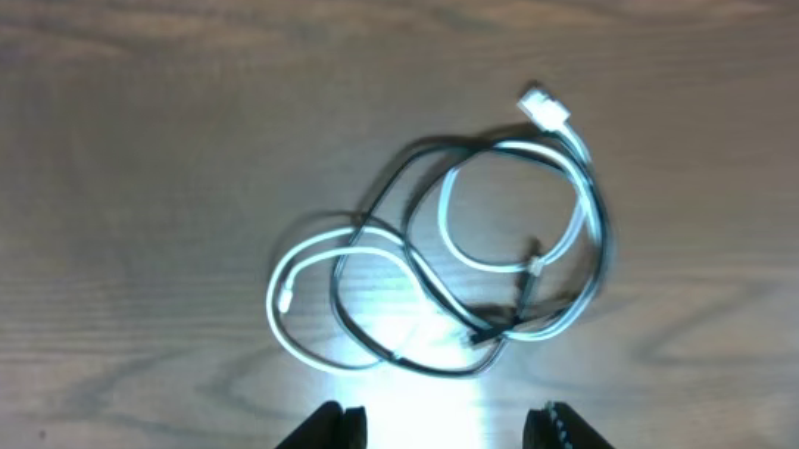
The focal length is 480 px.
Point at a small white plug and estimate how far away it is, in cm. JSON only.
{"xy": [539, 105], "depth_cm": 28.6}
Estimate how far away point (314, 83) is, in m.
0.273
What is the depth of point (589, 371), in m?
0.353
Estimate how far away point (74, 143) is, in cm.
27.1
